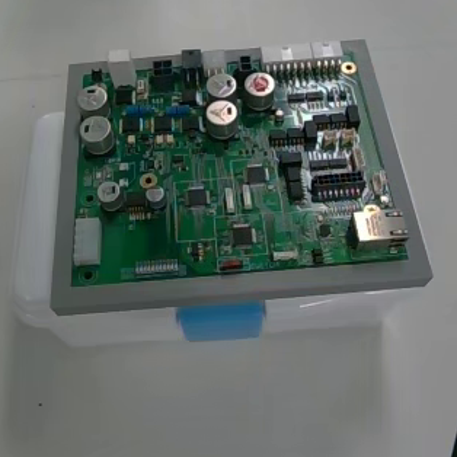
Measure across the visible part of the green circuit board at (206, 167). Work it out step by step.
Physical size ≈ 16.8 cm
Endpoints: (78, 178), (378, 154)
Size in the image = √((378 − 78)² + (178 − 154)²) = 301 px
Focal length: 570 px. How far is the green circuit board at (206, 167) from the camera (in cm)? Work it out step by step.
Depth = focal length × physical size ÷ size in the image = 570 × 16.8 ÷ 301 = 31.8 cm
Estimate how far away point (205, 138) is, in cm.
33.1
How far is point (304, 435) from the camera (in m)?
0.380
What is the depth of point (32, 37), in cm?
59.2
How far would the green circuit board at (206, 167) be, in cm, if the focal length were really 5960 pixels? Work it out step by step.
Depth = focal length × physical size ÷ size in the image = 5960 × 16.8 ÷ 301 = 332.7 cm
